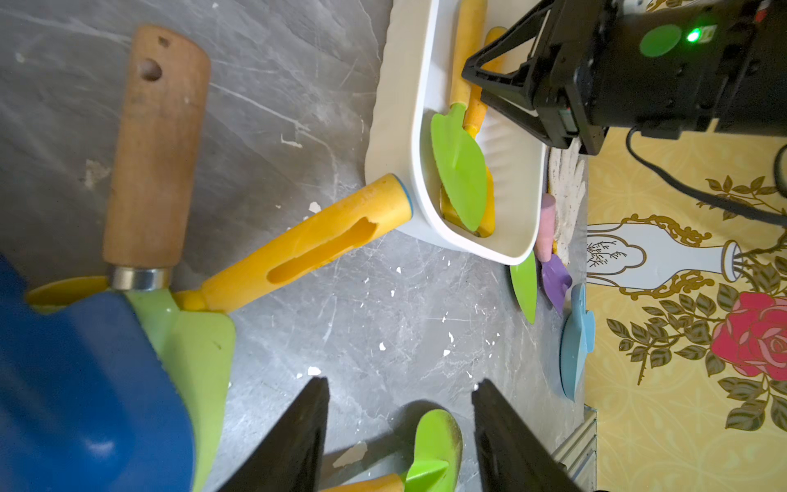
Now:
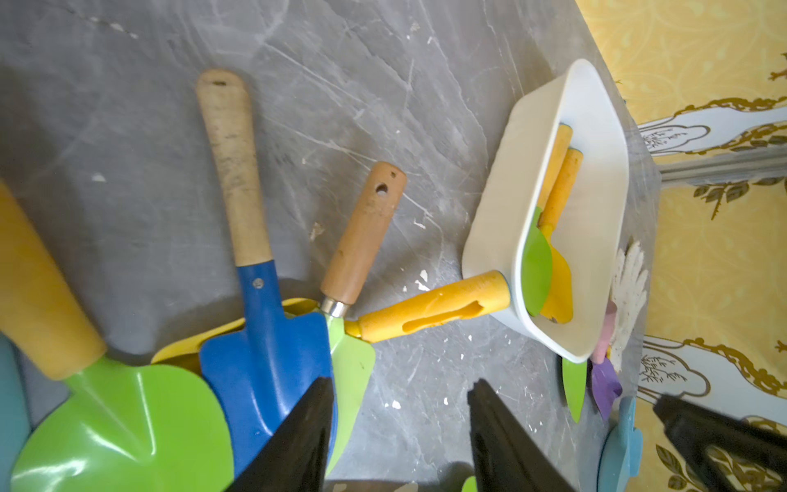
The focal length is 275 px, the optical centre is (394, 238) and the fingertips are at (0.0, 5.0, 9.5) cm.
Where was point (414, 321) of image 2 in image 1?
[283, 266]
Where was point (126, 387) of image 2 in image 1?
out of view
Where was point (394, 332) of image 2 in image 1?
[259, 288]
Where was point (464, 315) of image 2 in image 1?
[359, 242]
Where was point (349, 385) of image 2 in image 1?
[205, 375]
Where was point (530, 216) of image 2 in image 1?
[421, 97]
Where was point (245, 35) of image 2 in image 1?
out of view
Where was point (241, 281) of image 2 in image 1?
out of view
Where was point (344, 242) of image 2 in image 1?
[116, 174]
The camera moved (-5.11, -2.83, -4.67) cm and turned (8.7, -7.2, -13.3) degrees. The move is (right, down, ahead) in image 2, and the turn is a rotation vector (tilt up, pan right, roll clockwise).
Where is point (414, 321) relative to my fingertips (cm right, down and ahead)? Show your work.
In image 1: (283, 266)
Lens distortion: small
Without the rotation = (283, 266) rotated by (-8.7, 7.2, 13.3) degrees = (311, 285)
Shift in x = 311 - 414 = -103 px
Pixels from centre = 311 - 394 = -83 px
Depth = (focal length × move right - pixels from centre × move ahead) / shift = (275 × (-5.11) - (-83) × (-4.67)) / (-103) = (-1405.25 - 387.61) / (-103) = -1792.86 / (-103) = 17.4 cm
Right of the camera ≈ 1.3 cm
Down from the camera ≈ 5.0 cm
Offset = (right, down, depth) - fingertips = (1.3, 5.0, 17.4) - (0.0, 5.0, 9.5) = (1.3, 0.0, 7.9) cm
Would the fingertips close on that exact spot? no
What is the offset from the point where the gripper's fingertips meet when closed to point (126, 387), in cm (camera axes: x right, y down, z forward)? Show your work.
In image 1: out of view, so can't triangulate
Estimated depth ≈ 12.1 cm
Right of the camera ≈ -11.9 cm
Down from the camera ≈ 6.2 cm
Offset = (right, down, depth) - fingertips = (-11.9, 6.2, 12.1) - (0.0, 5.0, 9.5) = (-11.9, 1.2, 2.6) cm
Would the fingertips close on that exact spot? no
